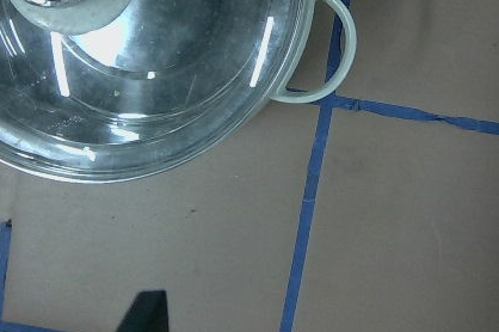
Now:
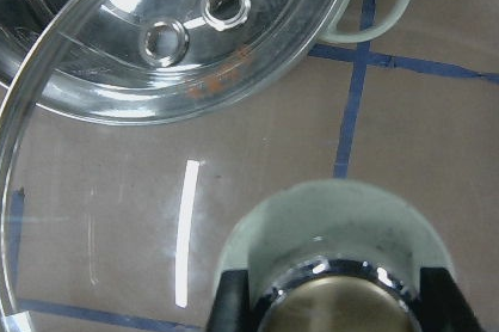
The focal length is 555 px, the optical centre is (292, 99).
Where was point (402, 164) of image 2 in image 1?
[367, 201]
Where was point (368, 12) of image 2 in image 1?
[334, 57]
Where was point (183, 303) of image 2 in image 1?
hidden
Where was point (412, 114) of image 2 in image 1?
[376, 154]
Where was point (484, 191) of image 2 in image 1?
[444, 227]
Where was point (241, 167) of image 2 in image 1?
[215, 202]
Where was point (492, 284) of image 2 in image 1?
[452, 315]
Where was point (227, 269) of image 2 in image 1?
moved
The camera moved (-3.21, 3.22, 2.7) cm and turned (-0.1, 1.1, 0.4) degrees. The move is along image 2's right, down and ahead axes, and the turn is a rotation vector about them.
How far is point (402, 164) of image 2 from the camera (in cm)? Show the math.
In image 1: (367, 201)
Lens distortion: small
With the camera's turn undone = (367, 201) rotated by (0.1, -1.1, -0.4) degrees = (357, 199)
Parallax in x = 357 - 402 = -45 px
Pixels from centre = 357 - 292 = 65 px
Depth = (focal length * move right - pixels from centre * move ahead) / parallax = (555 * (-3.21) - 65 * 2.7) / (-45) = (-1781.55 - 175.5) / (-45) = -1957.05 / (-45) = 43.5 cm
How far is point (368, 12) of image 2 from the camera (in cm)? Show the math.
In image 1: (334, 57)
Lens distortion: small
With the camera's turn undone = (334, 57) rotated by (0.1, -1.1, -0.4) degrees = (323, 56)
Parallax in x = 323 - 368 = -45 px
Pixels from centre = 323 - 292 = 31 px
Depth = (focal length * move right - pixels from centre * move ahead) / parallax = (555 * (-3.21) - 31 * 2.7) / (-45) = (-1781.55 - 83.7) / (-45) = -1865.25 / (-45) = 41.5 cm
